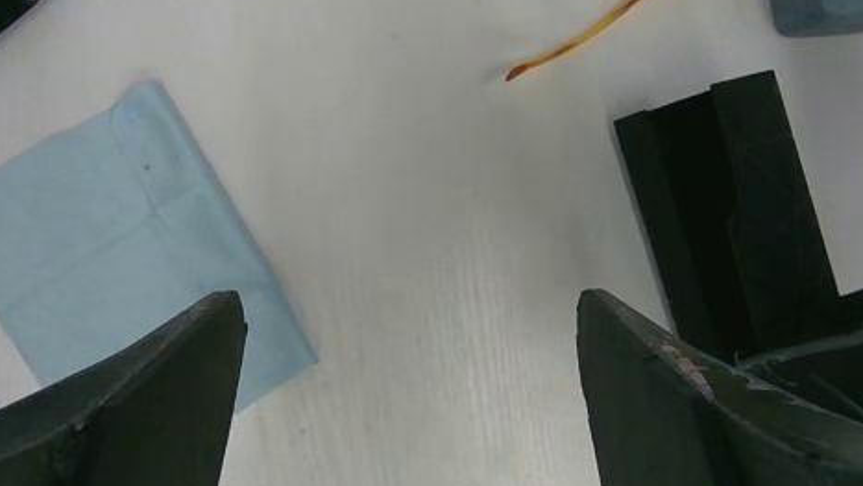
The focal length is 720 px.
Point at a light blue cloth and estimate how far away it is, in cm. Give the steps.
Location: (108, 228)
Edge pixels: (19, 347), (239, 217)
Size in pixels = sqrt((239 - 19)**2 + (347 - 217)**2) = 256 px
Real size ~ 10.2 cm
Distance = focal length * real size / size in pixels = 720 * 10.2 / 256 = 28.7 cm
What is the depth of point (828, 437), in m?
0.075
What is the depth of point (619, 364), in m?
0.115
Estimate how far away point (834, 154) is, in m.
0.362
